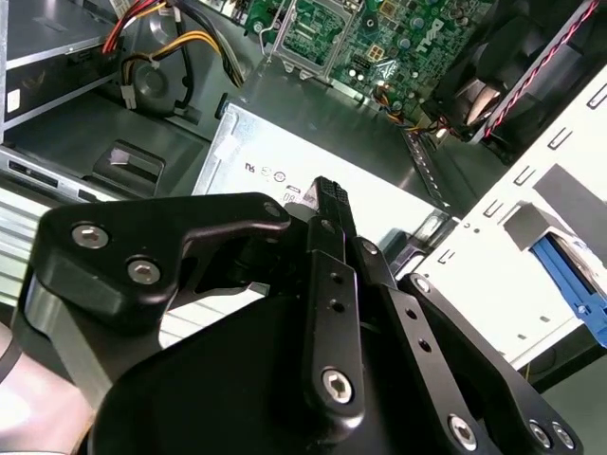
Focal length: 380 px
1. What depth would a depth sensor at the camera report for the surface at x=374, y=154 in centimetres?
around 23.7 cm
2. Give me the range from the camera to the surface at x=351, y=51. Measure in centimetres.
around 29.7 cm
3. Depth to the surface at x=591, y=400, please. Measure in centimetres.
around 166.2 cm
